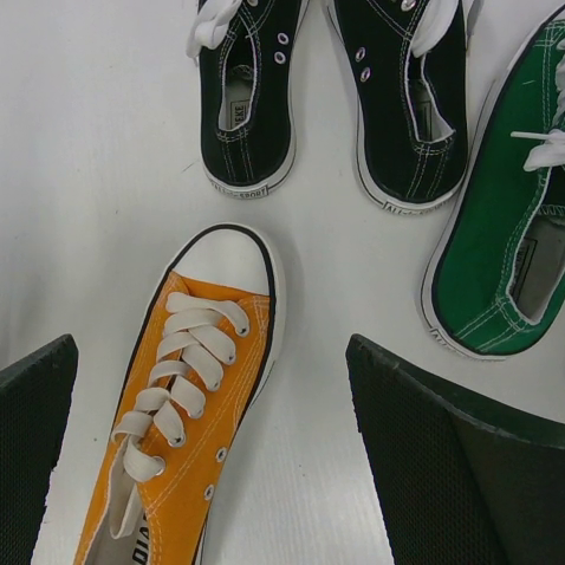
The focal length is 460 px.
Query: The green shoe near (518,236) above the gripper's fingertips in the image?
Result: yes
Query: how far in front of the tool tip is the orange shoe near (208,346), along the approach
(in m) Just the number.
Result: 0.053
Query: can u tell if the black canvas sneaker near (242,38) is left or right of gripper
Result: right
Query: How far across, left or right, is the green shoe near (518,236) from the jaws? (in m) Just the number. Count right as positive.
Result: 0.151
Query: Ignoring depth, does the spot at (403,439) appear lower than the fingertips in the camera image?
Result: yes
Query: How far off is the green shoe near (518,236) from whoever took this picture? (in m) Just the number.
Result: 0.224
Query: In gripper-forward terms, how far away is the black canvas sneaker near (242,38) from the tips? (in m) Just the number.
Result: 0.223
